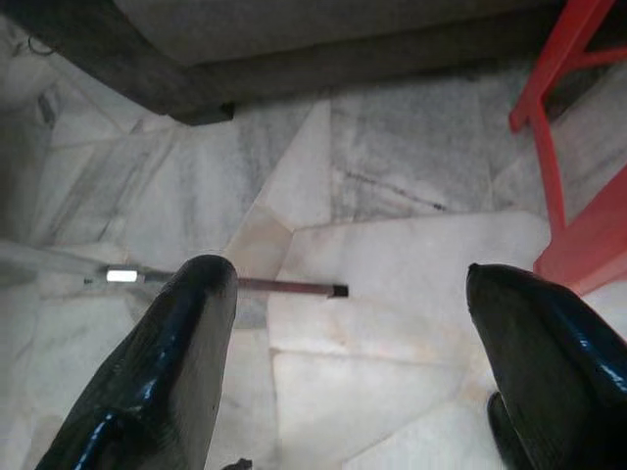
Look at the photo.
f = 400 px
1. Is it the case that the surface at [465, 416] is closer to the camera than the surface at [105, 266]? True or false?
false
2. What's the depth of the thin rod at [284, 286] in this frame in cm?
63.2cm
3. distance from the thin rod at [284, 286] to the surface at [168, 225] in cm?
38.8cm
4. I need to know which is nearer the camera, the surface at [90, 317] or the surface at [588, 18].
the surface at [588, 18]
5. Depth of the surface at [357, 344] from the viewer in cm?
69.0cm
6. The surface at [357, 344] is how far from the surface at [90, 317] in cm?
61.3cm
